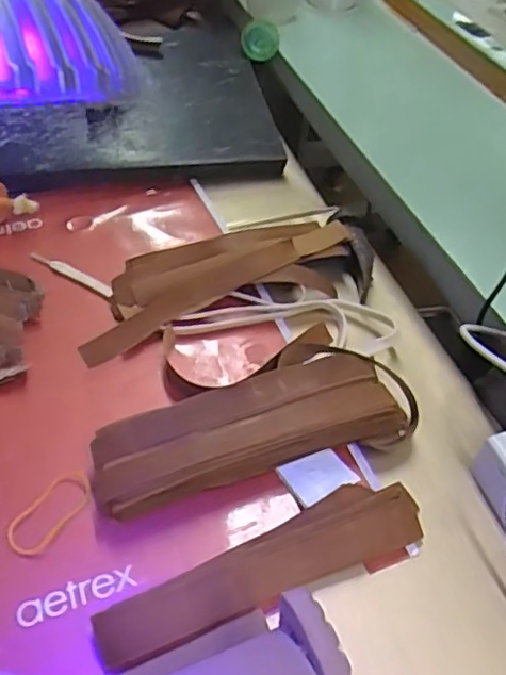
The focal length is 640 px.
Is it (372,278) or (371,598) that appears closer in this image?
(371,598)

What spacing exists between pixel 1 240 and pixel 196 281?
7.39 inches

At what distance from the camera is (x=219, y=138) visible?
0.621 m

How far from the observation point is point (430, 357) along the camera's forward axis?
465 millimetres

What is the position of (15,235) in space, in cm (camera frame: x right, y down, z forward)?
(-20.2, -8.7, 54.6)

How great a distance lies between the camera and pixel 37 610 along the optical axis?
343 millimetres

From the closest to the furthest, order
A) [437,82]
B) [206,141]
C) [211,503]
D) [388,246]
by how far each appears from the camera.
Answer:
[211,503], [206,141], [437,82], [388,246]

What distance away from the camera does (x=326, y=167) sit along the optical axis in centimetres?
170.5

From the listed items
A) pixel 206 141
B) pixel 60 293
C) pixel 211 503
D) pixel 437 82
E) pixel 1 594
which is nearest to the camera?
pixel 1 594

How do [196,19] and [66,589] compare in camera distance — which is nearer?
[66,589]

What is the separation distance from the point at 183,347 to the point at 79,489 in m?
0.128

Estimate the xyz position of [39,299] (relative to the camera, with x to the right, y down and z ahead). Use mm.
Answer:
(-157, -28, 477)

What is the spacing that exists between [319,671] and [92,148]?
506 mm

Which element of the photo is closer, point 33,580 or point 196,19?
point 33,580

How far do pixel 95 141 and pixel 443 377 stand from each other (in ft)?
1.283

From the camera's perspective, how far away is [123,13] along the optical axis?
850mm

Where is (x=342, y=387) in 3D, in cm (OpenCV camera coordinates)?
(5.6, 3.1, 40.7)

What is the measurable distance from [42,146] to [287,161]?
0.232 metres

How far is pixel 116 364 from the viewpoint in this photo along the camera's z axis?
45.3 cm

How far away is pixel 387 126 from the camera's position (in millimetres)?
962

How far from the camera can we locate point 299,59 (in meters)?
0.857

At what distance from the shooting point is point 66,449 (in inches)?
15.98

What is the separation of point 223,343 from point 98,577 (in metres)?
0.181
